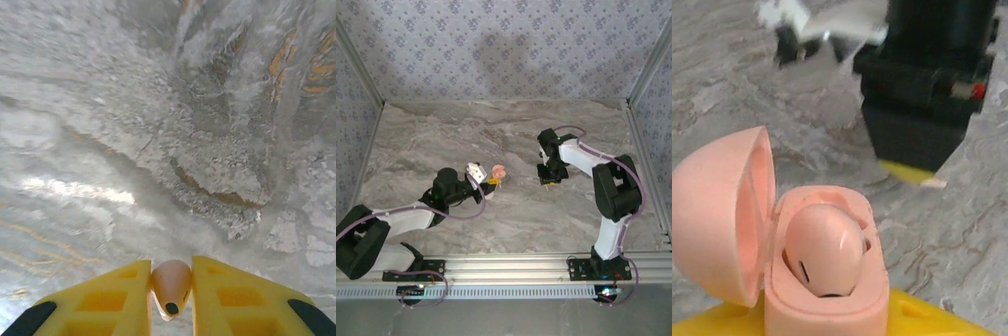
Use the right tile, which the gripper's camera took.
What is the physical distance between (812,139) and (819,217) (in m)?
0.30

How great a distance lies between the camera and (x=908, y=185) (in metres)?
0.33

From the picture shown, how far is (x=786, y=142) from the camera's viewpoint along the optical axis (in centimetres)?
36.5

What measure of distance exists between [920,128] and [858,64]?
5.2 centimetres

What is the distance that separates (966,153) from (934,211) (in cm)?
7.2

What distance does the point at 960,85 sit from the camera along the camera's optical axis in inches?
8.25

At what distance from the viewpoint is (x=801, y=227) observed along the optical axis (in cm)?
6.9

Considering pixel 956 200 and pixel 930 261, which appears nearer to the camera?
pixel 930 261

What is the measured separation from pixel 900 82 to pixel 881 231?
0.12 meters

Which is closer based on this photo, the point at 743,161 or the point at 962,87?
the point at 743,161

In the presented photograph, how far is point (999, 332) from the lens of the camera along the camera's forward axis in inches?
9.54

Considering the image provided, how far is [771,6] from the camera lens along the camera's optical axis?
24.3 cm

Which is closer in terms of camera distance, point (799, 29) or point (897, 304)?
point (897, 304)

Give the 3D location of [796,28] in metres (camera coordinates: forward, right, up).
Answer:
(0.249, -0.025, 0.081)

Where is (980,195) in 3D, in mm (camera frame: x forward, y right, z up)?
(321, 101, -19)

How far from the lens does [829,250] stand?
0.215 feet

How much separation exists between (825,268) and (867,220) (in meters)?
0.02

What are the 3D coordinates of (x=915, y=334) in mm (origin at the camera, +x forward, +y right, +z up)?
(70, 12, -26)

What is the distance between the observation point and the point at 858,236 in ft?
0.23

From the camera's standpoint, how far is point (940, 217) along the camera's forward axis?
304 millimetres

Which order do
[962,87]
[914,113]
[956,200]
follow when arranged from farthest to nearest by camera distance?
[956,200] > [914,113] > [962,87]

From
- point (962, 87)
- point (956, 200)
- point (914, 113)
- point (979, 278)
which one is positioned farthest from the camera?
point (956, 200)

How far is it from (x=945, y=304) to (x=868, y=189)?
10.1 cm
